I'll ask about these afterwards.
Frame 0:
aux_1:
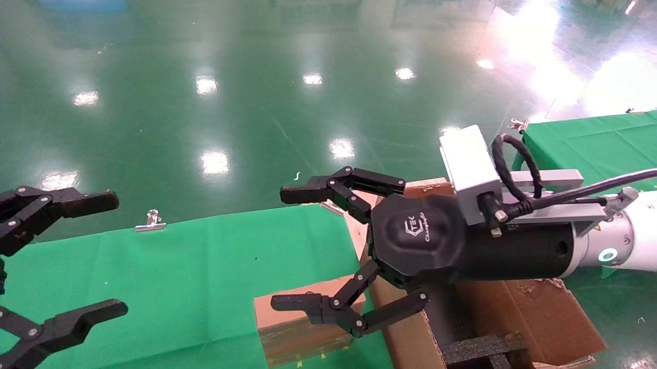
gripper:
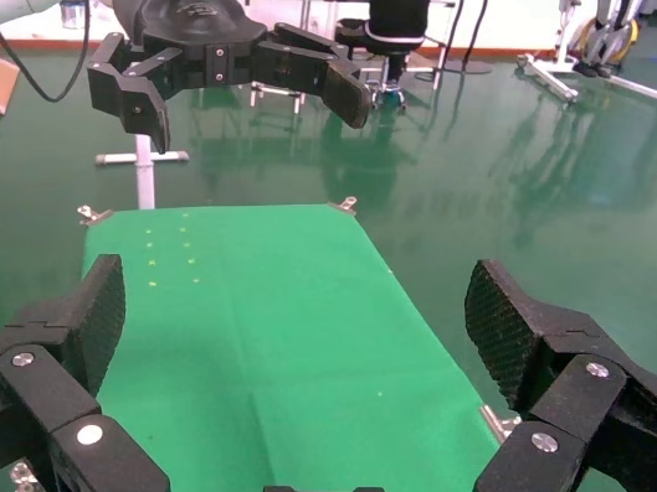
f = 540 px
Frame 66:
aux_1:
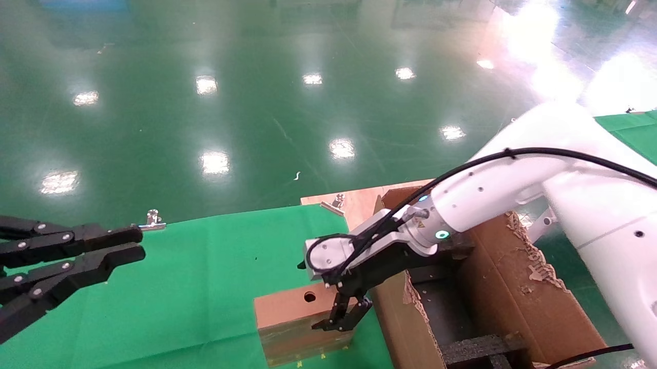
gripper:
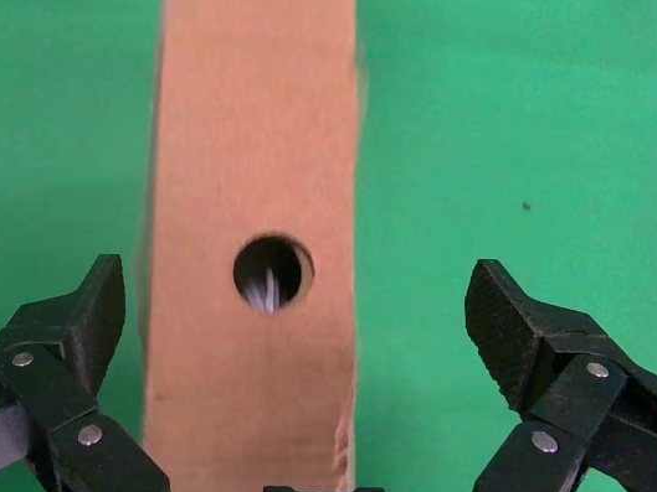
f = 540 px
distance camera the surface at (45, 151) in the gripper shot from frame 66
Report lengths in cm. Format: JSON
{"estimate_cm": 31.6}

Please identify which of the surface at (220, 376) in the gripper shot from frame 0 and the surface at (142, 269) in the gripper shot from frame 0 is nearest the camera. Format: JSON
{"estimate": "surface at (220, 376) in the gripper shot from frame 0"}

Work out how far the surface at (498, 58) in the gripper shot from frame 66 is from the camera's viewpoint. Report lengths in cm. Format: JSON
{"estimate_cm": 40.9}

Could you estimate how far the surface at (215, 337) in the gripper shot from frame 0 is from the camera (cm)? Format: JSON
{"estimate_cm": 102.5}

